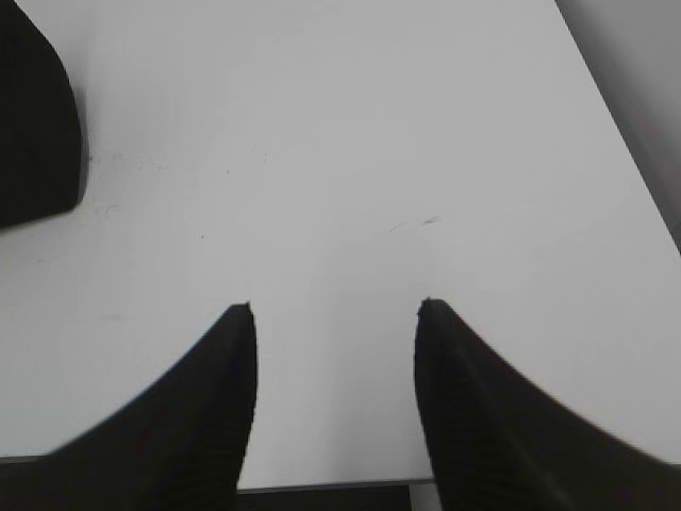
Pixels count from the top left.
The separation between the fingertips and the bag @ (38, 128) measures 34.1 cm.
